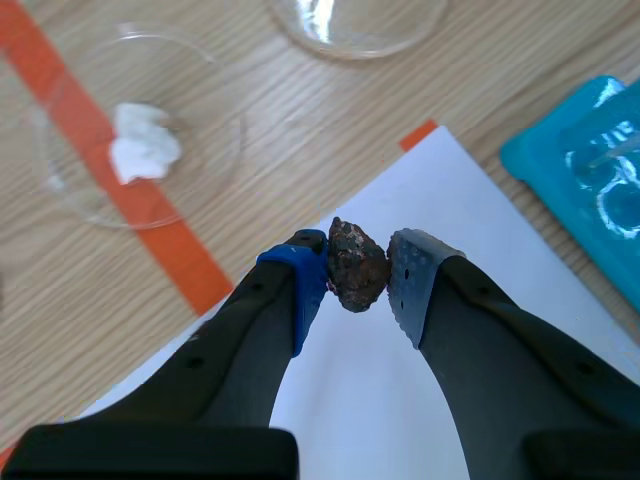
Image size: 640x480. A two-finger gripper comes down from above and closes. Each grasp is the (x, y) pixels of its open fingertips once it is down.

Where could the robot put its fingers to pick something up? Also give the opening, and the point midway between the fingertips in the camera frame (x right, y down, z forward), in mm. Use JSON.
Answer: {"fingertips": [[99, 146], [207, 151]], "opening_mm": 48, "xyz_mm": [-75, -43, 172]}

